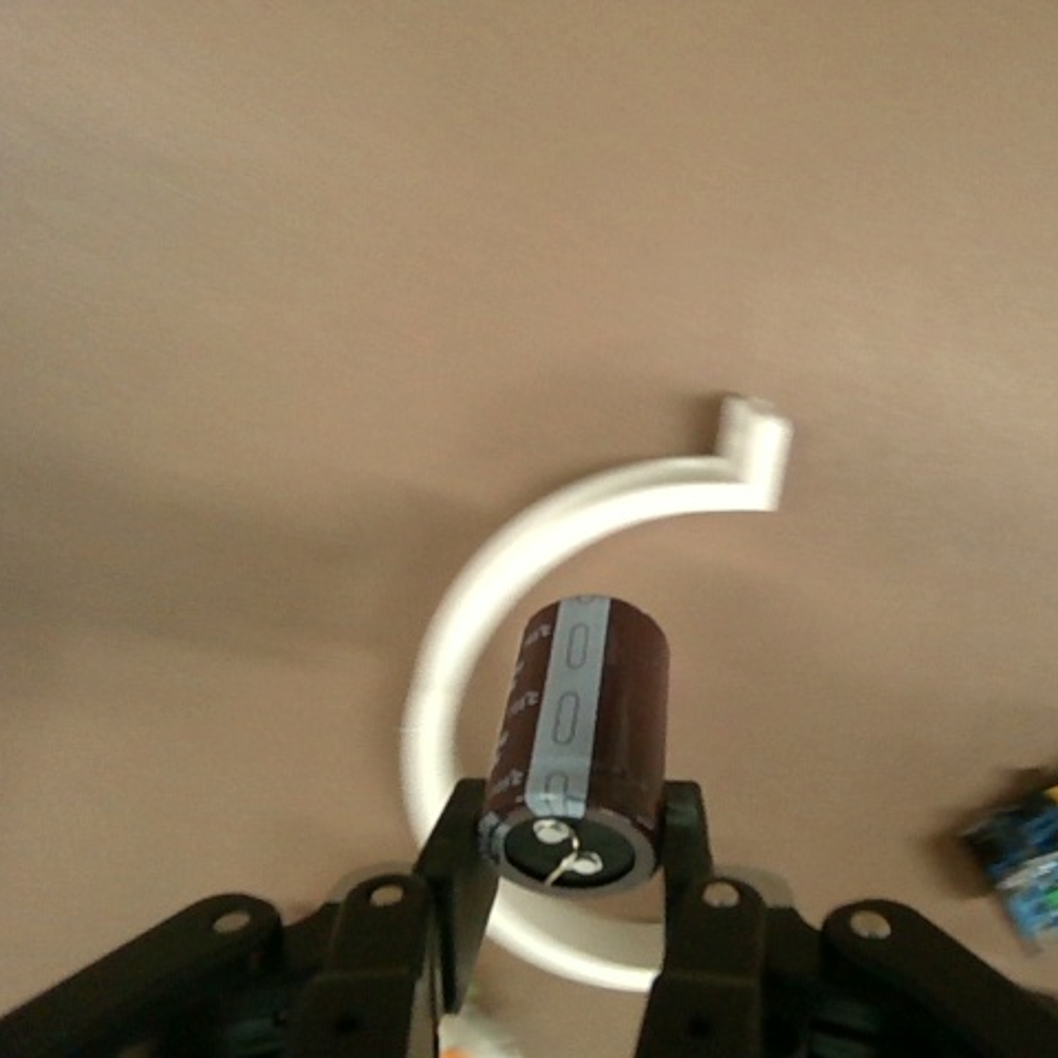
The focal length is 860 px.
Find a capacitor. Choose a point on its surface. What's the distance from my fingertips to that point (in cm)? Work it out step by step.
Where the fingertips would meet: at (574, 861), depth ≈ 16.4 cm
Capacitor: at (569, 825), depth ≈ 13.2 cm
Ahead = object depth - fingertip depth = 13.2 - 16.4 = -3.2 cm
Right of the fingertips ≈ 0.1 cm
Down from the fingertips ≈ -1.8 cm
Straight-line distance = sqrt(ahead^2 + right^2 + down^2) = sqrt((-3.2)^2 + 0.1^2 + (-1.8)^2) = 3.7 cm
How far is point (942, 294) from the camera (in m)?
0.242
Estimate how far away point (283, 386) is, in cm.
22.1
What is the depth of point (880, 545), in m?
0.259
